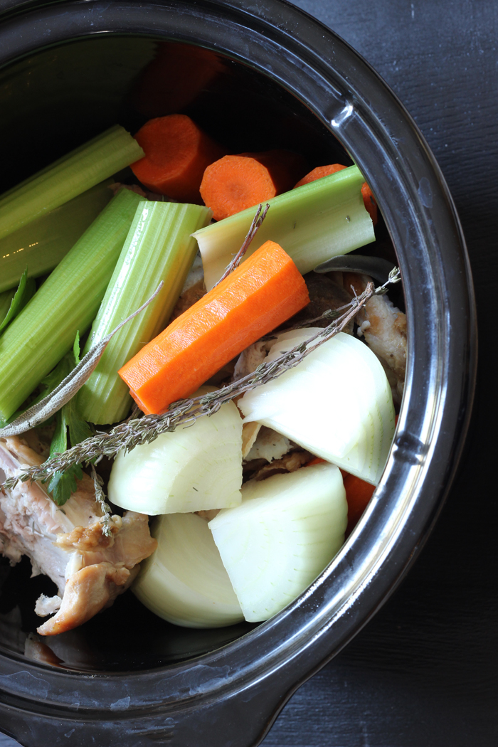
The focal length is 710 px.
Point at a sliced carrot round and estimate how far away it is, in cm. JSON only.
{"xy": [248, 180], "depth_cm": 33.9}
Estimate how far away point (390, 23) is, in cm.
37.0
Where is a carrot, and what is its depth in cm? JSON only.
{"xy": [215, 329], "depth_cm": 31.4}
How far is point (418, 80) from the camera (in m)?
0.367
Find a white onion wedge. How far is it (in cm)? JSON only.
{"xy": [282, 537], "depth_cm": 29.6}
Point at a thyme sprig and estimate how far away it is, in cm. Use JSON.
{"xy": [245, 241], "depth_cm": 31.2}
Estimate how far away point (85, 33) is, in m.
0.290
